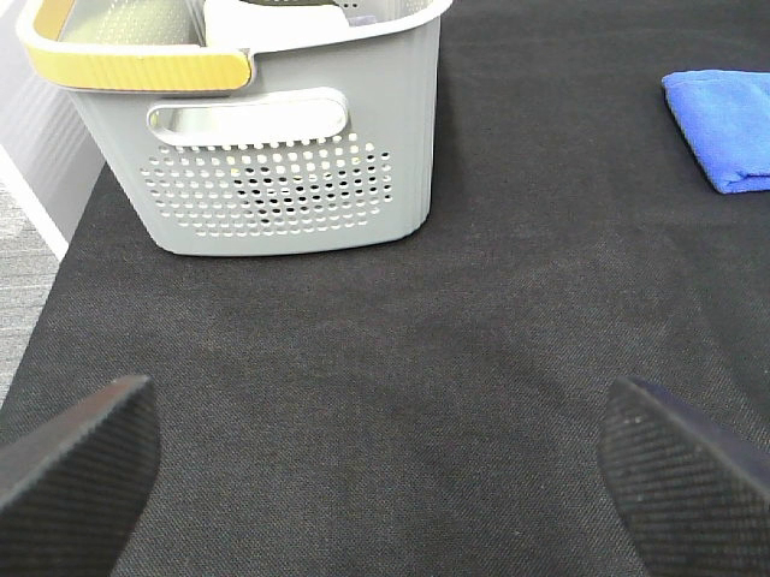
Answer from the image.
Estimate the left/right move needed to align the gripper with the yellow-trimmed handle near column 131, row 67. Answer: 134mm to the left
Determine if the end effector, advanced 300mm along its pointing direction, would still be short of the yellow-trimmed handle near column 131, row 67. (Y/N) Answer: N
